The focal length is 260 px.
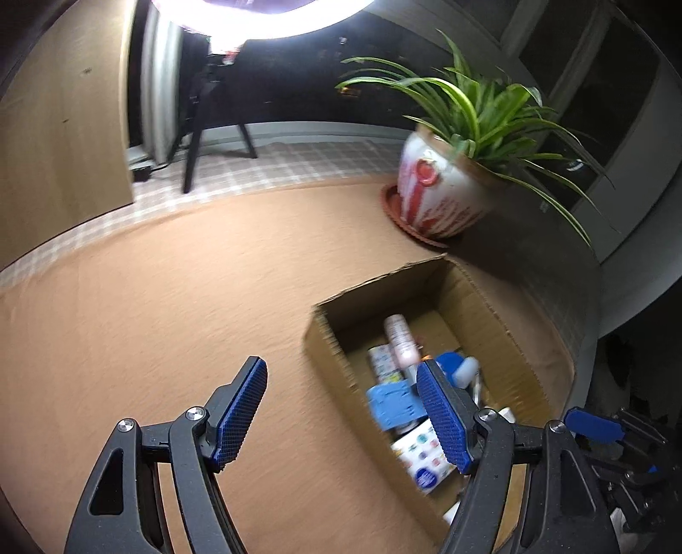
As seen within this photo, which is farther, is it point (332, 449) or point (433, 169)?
point (433, 169)

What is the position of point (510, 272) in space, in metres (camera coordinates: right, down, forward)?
(0.311, -0.034, 0.416)

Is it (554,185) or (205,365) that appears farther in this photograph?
(554,185)

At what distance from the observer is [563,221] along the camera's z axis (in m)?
0.89

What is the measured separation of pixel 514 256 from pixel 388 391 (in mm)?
434

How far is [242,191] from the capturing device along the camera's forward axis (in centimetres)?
33.0

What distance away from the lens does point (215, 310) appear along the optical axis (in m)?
0.23

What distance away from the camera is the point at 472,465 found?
0.06 meters

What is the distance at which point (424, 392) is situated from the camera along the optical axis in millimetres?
102

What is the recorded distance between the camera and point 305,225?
0.32 m

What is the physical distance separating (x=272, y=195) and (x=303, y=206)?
0.05 m

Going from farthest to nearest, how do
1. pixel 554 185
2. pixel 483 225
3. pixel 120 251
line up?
pixel 554 185 → pixel 483 225 → pixel 120 251

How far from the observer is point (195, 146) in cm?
27.0

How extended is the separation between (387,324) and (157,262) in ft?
0.82

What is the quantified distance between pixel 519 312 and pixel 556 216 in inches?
35.87

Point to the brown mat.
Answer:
[170,298]

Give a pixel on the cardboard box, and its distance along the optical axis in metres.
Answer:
(328, 341), 0.171 metres

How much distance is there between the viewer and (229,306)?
9.15 inches

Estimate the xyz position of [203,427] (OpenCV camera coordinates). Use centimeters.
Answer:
(-4.4, 4.3, 6.6)
